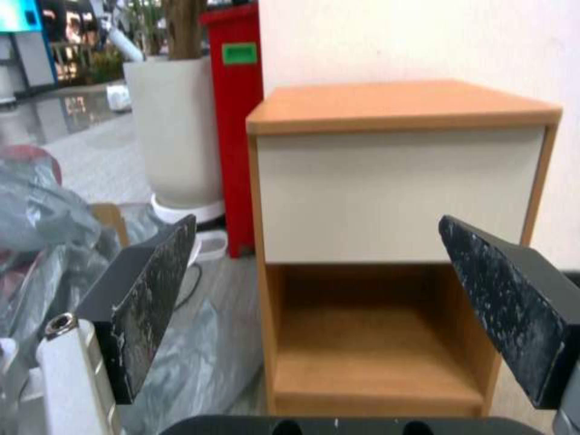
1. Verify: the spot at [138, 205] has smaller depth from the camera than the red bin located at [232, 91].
No
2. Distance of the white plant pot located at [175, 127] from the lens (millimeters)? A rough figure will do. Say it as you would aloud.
Nine hundred fifty-one millimetres
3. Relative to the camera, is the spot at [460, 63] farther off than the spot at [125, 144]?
No
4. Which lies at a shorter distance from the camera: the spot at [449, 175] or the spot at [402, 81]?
The spot at [449, 175]
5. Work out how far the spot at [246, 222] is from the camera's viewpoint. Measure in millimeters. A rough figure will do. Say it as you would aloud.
Nine hundred seventy-two millimetres
